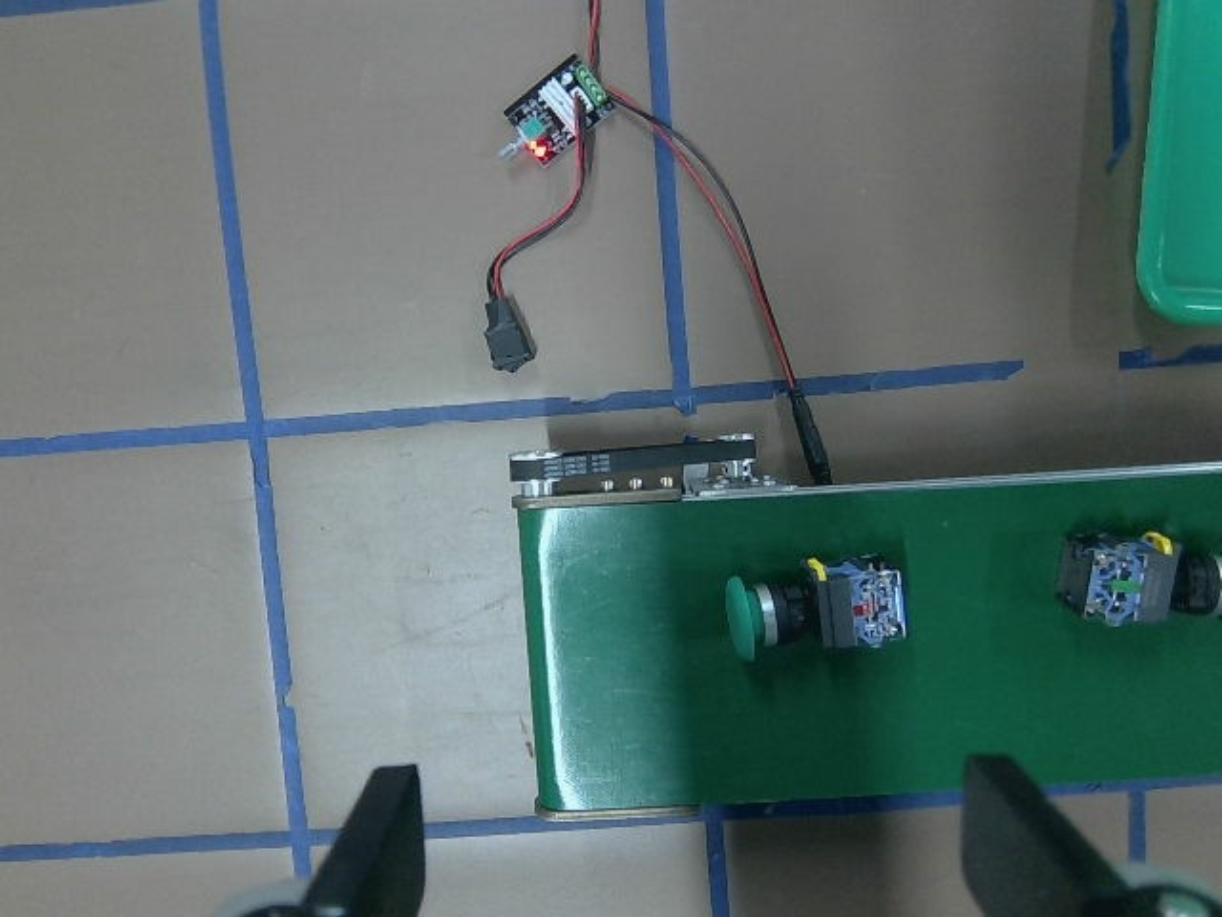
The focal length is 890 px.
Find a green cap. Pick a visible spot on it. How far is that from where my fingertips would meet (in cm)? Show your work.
Where the fingertips would meet: pixel (684, 779), depth: about 16.0 cm
Green cap: pixel (745, 612), depth: about 40.3 cm
Ahead = object depth - fingertip depth = 40.3 - 16.0 = 24.3 cm
Right of the fingertips: about 4.6 cm
Down from the fingertips: about 1.1 cm
Straight-line distance = sqrt(ahead^2 + right^2 + down^2) = sqrt(24.3^2 + 4.6^2 + 1.1^2) = 24.8 cm
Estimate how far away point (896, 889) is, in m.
0.507
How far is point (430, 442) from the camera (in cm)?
49.1
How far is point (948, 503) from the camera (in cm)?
41.5
